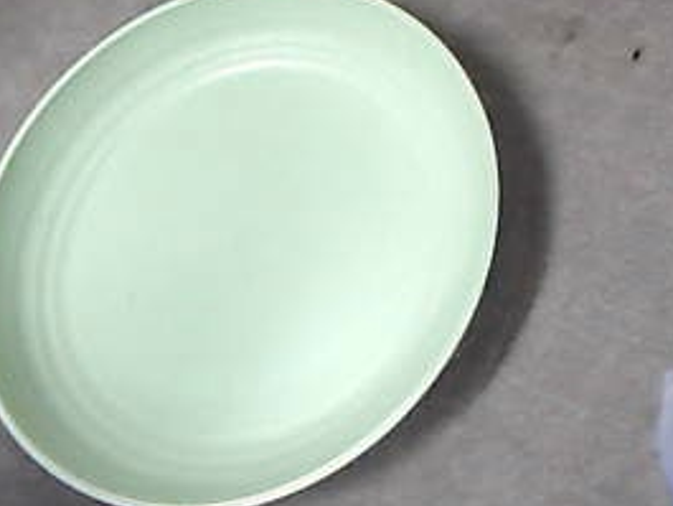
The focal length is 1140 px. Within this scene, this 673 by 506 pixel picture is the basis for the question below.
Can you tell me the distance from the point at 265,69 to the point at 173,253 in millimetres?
76

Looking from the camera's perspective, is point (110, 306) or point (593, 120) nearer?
point (593, 120)

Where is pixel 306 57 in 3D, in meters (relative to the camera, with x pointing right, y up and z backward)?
(-0.011, 0.071, -0.414)

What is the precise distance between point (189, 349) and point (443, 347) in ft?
0.318

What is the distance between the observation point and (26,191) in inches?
16.72

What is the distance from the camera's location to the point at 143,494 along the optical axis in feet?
1.197

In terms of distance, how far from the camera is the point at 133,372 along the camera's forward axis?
40.2 centimetres

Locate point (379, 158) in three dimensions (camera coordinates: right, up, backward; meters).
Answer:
(0.015, 0.033, -0.396)

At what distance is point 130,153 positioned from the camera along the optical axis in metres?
0.434

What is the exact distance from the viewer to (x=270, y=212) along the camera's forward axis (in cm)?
40.5

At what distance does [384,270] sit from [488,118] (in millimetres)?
67

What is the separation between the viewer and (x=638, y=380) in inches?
13.91

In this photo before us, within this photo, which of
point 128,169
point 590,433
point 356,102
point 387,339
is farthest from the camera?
point 128,169

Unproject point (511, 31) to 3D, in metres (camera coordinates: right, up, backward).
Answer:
(0.063, 0.079, -0.411)

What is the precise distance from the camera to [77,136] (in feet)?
1.415

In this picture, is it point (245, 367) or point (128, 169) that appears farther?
point (128, 169)

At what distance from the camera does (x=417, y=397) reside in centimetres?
34.5

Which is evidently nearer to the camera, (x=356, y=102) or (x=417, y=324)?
(x=417, y=324)

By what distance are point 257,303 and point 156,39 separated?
0.113 m

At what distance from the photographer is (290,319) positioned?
39.1 cm

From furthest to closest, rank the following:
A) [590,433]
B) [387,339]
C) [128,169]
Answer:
[128,169] → [387,339] → [590,433]

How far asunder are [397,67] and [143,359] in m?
0.136

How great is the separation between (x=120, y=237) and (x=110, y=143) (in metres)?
0.038
